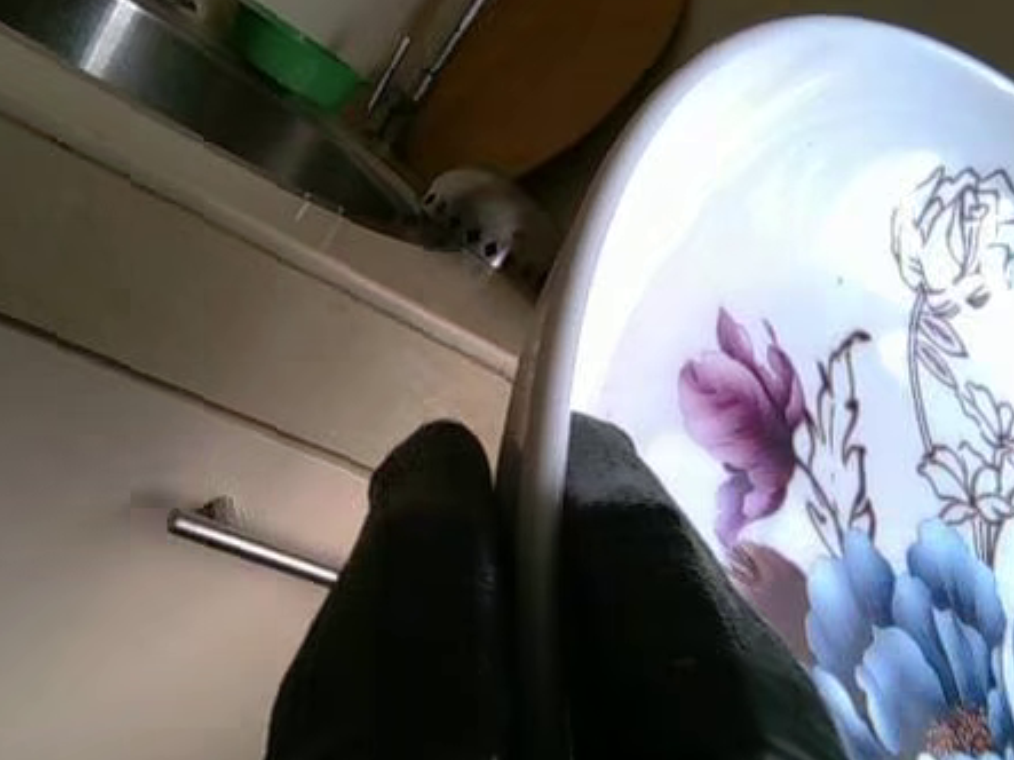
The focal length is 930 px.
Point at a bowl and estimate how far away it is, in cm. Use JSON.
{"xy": [278, 49], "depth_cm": 78.9}
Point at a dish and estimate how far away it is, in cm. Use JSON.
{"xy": [889, 410], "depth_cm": 15.2}
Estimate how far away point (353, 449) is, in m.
0.41
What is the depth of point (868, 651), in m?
0.13
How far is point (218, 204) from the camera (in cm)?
34.7
